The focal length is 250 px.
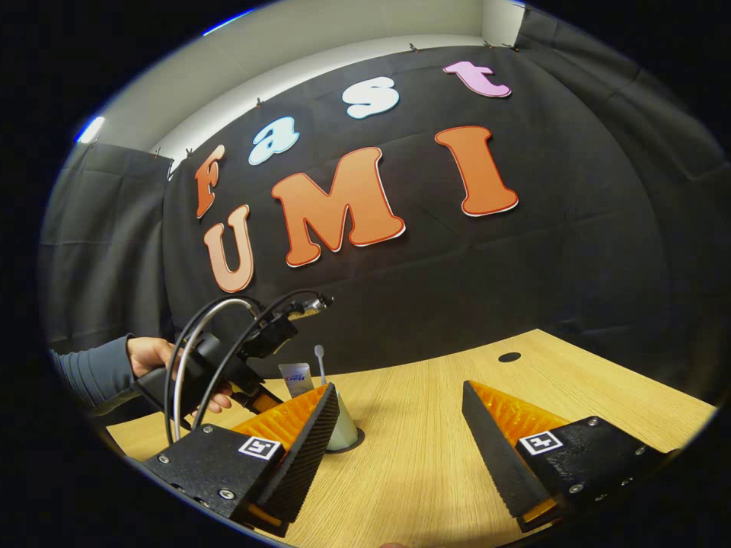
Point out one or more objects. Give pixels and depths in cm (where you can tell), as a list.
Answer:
- toothbrush (319, 354)
- grey sleeve (87, 373)
- dark coaster (355, 444): 25.6 cm
- table (590, 396)

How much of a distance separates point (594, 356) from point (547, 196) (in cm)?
43.1

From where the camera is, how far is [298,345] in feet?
2.407

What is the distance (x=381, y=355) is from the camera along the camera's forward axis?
639mm

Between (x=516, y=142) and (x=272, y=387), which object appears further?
(x=272, y=387)

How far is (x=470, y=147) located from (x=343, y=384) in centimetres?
75.2

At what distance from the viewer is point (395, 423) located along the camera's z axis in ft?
0.974

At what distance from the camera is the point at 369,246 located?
62.4 cm

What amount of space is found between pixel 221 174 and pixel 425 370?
3.687 ft

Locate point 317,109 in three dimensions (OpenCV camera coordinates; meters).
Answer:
(-0.194, -0.662, 0.666)

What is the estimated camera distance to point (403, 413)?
0.322 m

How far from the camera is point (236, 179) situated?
0.799 m

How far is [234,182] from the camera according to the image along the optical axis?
80.4 cm

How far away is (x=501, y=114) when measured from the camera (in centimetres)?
45.3

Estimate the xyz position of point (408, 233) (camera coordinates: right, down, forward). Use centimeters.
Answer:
(10.4, -11.4, 58.3)

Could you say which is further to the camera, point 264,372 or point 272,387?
point 264,372

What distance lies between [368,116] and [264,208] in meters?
0.474

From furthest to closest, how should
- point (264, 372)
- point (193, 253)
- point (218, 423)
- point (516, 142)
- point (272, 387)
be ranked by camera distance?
point (193, 253) > point (264, 372) > point (272, 387) > point (516, 142) > point (218, 423)
